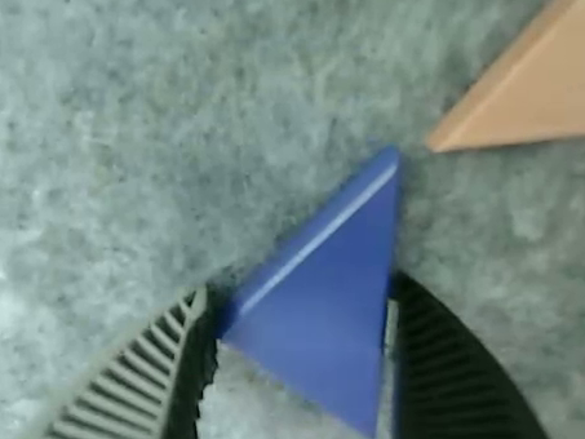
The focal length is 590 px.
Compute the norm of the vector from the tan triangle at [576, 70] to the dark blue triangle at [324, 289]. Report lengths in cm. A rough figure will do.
6 cm.
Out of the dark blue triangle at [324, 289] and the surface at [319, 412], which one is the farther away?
The surface at [319, 412].
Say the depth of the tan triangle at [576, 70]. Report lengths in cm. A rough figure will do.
9 cm.
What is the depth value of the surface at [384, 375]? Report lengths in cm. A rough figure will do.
12 cm.
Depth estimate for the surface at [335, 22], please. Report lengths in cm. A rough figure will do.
9 cm.
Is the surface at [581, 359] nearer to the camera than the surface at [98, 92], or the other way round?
The surface at [98, 92].
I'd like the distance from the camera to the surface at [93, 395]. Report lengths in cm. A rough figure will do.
9 cm.
